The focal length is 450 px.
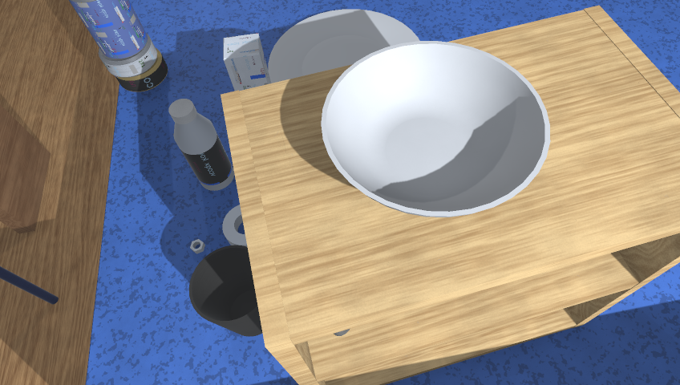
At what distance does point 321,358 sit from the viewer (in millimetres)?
378

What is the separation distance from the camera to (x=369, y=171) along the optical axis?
11.58 inches

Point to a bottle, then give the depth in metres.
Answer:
(200,146), 0.570 metres

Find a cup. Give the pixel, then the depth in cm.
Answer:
[226,290], 54.1 cm

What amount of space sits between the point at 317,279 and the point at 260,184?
8.0cm

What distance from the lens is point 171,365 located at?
53.2 centimetres

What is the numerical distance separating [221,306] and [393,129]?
33.4 cm

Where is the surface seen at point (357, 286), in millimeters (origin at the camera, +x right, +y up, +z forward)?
(10, -55, 264)

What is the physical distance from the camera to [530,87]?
0.286m

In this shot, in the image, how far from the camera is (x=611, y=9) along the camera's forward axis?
81.0 cm

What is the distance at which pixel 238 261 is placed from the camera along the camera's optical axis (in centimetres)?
51.2

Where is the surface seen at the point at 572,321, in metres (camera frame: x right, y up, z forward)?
(0.268, -0.149, 0.518)

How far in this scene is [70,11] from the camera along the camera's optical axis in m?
2.347

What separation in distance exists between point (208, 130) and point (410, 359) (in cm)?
37.1

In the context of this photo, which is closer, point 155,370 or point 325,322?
point 325,322

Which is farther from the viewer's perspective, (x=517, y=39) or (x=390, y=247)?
(x=517, y=39)

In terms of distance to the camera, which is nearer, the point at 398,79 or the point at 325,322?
the point at 325,322

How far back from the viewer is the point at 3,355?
4.715 feet

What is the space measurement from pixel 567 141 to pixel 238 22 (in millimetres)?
704

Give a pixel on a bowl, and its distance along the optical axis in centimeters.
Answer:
(435, 128), 31.6 centimeters
